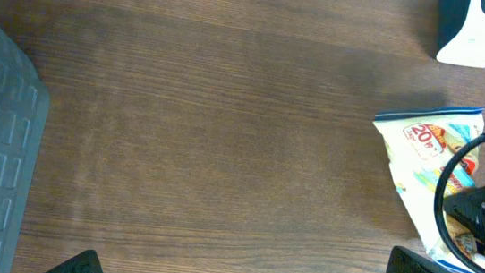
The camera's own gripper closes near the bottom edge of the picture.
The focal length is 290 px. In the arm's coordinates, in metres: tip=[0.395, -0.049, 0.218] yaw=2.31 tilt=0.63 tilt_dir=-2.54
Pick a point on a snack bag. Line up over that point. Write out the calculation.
Snack bag: pixel (426, 134)
Where the gripper would land: (224, 227)
Gap right in the image: about 0.207 m
Gap up in the image: about 0.098 m
Image right, in the arm's axes = (cos(yaw), sin(yaw)) = (cos(2.31), sin(2.31)) = (-0.674, 0.739)
Image up, in the arm's axes = (-sin(yaw), cos(yaw)) = (-0.739, -0.674)
Move = gap right * image right + gap up * image up = 0.207 * (-0.674, 0.739) + 0.098 * (-0.739, -0.674) = (-0.212, 0.087) m
Target = tip + move = (0.395, -0.049) + (-0.212, 0.087) = (0.183, 0.038) m
Length of the move = sqrt((-0.212)^2 + 0.087^2) = 0.229 m
Lined up to begin with (within 0.02 m)? 0.229 >= 0.02, so no
